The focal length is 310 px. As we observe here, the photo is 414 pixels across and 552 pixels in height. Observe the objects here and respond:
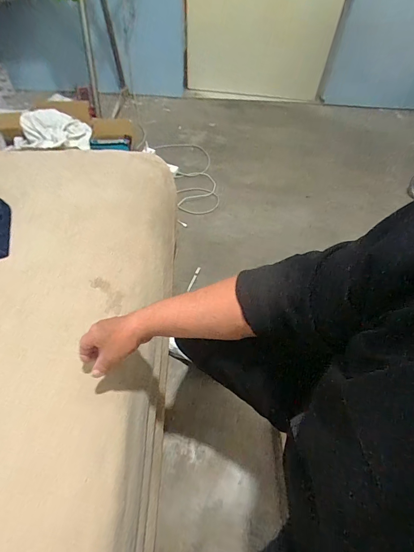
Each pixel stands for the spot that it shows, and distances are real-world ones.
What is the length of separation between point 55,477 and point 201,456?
0.414m

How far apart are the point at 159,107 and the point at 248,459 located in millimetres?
1714

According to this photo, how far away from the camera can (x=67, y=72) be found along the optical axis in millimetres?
1543

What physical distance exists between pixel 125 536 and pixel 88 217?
25.84 inches

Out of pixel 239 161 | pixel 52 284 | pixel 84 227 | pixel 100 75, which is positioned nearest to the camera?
pixel 52 284

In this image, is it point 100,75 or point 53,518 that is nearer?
point 53,518

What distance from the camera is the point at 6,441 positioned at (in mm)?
518

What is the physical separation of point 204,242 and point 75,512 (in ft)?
3.051

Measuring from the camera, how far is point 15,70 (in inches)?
60.53

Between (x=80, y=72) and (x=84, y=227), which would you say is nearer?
(x=84, y=227)

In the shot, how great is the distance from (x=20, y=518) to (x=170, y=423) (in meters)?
0.416

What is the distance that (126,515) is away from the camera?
50.1cm

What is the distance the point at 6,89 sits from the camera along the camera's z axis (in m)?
1.628

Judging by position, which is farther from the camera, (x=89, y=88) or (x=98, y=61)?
(x=98, y=61)

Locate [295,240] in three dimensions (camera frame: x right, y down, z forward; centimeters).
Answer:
(35.9, -14.3, 127.0)

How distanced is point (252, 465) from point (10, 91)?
2027 mm

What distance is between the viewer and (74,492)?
0.485m

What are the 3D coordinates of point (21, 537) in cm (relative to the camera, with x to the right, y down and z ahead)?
(-26.7, 37.7, 44.9)

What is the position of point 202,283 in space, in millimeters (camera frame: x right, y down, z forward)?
(-17, 28, 1121)

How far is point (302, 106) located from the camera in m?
1.822

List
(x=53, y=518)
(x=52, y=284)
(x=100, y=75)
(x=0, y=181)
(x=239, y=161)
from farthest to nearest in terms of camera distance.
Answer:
(x=100, y=75), (x=239, y=161), (x=0, y=181), (x=52, y=284), (x=53, y=518)

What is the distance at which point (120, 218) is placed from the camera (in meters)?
0.772

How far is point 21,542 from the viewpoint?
446 mm
